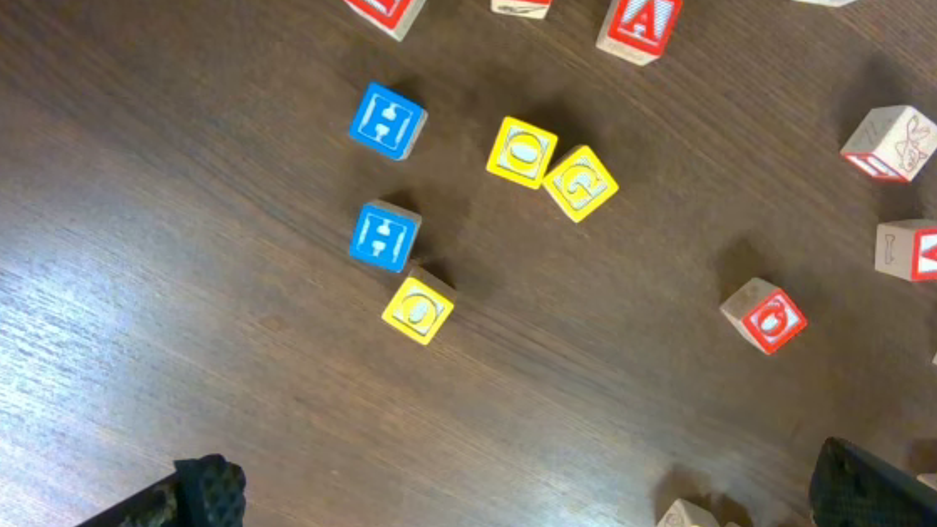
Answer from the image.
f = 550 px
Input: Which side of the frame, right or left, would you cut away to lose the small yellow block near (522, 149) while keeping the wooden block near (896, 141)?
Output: left
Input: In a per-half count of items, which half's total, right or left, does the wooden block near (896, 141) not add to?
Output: left
